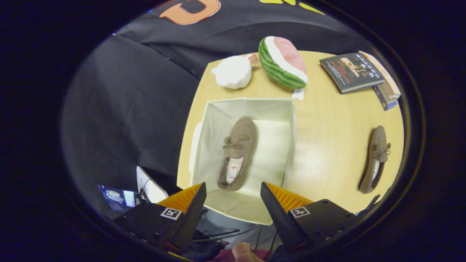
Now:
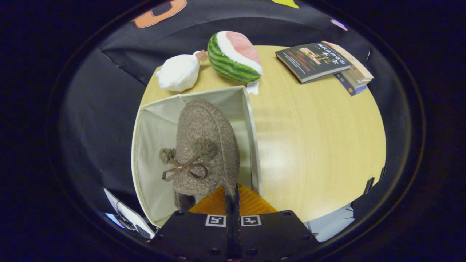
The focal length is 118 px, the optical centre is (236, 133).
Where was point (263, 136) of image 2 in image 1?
[302, 137]
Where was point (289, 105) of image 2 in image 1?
[328, 113]
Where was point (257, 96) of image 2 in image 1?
[302, 102]
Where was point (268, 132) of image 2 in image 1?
[306, 134]
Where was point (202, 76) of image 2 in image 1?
[254, 77]
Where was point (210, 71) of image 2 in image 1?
[260, 73]
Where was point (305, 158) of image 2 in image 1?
[332, 162]
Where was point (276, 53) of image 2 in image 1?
[320, 61]
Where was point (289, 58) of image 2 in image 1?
[331, 68]
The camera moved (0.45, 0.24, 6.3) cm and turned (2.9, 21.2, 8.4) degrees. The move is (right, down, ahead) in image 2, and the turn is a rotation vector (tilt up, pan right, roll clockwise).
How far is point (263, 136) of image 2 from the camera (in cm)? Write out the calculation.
Match in image 1: (302, 137)
Lens distortion: too large to triangulate
Depth ≈ 27.5 cm
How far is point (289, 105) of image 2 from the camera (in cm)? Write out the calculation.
Match in image 1: (328, 113)
Lens distortion: too large to triangulate
Depth ≈ 29.0 cm
